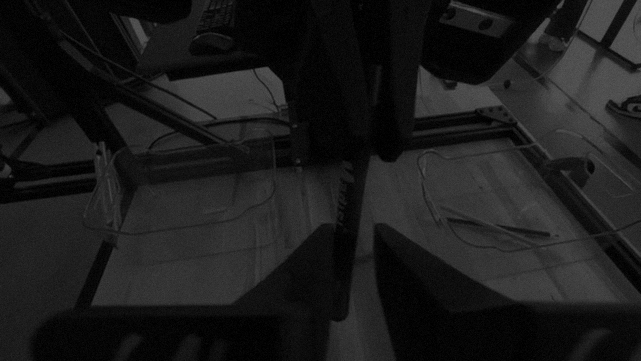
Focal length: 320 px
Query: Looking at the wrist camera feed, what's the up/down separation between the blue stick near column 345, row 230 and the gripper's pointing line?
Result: up: 0.3 centimetres
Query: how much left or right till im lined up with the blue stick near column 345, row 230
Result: left: 0.5 centimetres
